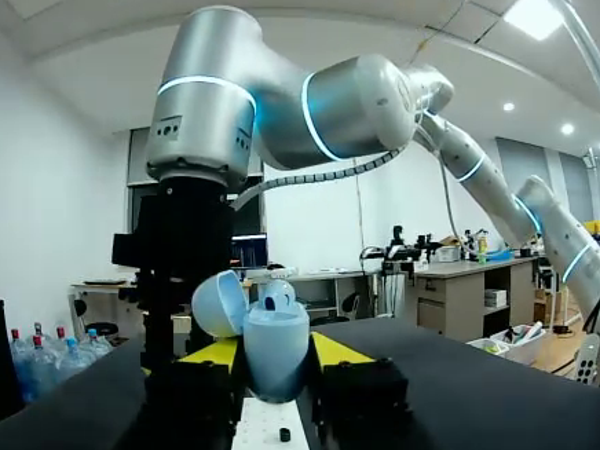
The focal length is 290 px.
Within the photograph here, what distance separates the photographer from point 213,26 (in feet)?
0.744

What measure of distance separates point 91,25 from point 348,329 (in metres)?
2.307

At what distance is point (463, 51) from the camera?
184.2 cm

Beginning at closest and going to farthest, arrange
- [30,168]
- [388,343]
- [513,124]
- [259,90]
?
[259,90], [388,343], [30,168], [513,124]

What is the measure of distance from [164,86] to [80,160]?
288.0 centimetres

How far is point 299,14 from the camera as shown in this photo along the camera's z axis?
157.8 centimetres

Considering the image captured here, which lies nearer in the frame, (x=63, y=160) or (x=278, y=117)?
(x=278, y=117)

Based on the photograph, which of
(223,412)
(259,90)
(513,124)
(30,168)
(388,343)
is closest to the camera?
(223,412)

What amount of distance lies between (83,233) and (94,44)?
1.770 meters

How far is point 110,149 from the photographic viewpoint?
2815 millimetres

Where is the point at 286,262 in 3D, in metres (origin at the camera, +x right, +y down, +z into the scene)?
(-0.132, 0.381, 2.963)

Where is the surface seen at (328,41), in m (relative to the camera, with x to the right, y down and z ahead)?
(0.241, -1.381, 1.876)

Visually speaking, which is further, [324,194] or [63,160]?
[324,194]

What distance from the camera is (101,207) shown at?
8.590 ft

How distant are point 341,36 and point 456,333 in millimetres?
2234

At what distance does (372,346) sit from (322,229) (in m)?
2.556

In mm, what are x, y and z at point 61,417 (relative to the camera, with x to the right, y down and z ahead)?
(-272, 229, 192)

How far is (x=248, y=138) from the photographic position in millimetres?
247

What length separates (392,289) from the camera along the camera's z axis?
2618mm

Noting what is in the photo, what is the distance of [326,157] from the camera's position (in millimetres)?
281

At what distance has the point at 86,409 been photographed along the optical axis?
0.230 metres

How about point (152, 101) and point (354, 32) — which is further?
point (152, 101)

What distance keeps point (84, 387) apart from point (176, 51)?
1.506ft
